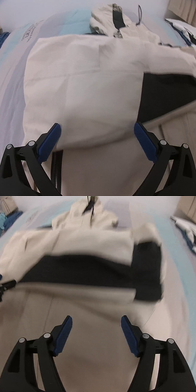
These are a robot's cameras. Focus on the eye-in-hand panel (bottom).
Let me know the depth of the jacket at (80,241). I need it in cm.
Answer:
Roughly 17.1 cm
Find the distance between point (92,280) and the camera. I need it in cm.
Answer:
Roughly 14.1 cm
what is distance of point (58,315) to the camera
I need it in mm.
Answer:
Roughly 127 mm
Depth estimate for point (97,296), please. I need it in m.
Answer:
Roughly 0.136 m
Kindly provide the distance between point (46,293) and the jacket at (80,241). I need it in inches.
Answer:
Roughly 4.9 in
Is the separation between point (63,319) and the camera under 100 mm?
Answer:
No
